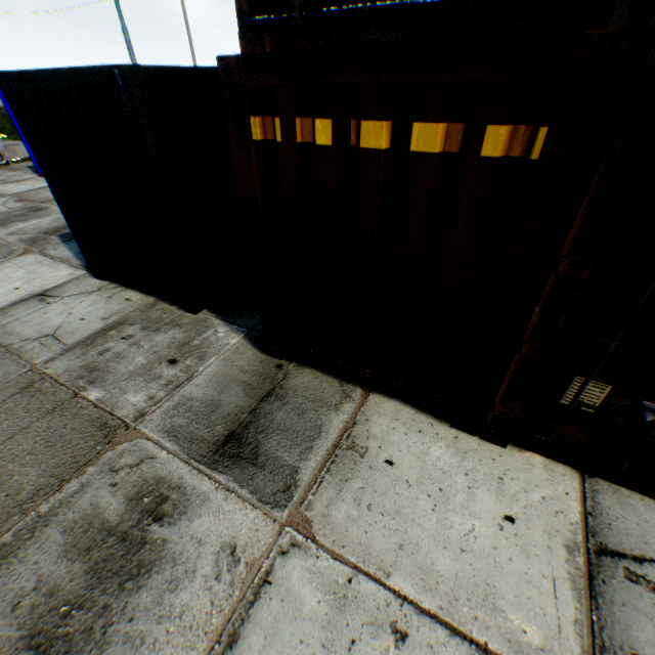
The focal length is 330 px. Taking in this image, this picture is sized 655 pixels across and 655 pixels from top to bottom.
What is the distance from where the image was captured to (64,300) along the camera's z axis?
5449 mm

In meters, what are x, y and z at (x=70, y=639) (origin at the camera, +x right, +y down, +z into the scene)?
(-1.66, 2.01, 2.11)

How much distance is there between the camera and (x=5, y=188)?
1146 centimetres

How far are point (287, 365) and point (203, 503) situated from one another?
1755mm

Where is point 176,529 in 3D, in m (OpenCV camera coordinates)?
(-1.21, 1.62, 2.62)

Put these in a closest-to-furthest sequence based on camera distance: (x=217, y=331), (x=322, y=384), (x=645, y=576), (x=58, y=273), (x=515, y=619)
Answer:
(x=515, y=619) < (x=645, y=576) < (x=322, y=384) < (x=217, y=331) < (x=58, y=273)

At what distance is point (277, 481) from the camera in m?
2.92

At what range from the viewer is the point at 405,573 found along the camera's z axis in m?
2.37

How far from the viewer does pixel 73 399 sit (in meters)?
3.72

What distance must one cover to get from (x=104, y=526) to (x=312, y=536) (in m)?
1.69

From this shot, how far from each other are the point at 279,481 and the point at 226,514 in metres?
0.49

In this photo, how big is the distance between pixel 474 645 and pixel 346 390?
2246mm

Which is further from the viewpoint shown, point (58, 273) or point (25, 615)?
point (58, 273)

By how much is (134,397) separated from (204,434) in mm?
1069

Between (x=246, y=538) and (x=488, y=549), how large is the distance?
186 cm

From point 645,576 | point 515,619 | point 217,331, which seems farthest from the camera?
point 217,331

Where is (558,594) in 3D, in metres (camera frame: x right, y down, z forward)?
(1.59, 1.84, 2.26)

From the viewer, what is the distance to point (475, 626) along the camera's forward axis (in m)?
2.13

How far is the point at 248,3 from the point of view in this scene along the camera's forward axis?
2.40 m

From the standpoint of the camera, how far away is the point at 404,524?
2.62m

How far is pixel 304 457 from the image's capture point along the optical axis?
10.2ft

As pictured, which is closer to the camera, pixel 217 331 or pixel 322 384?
pixel 322 384
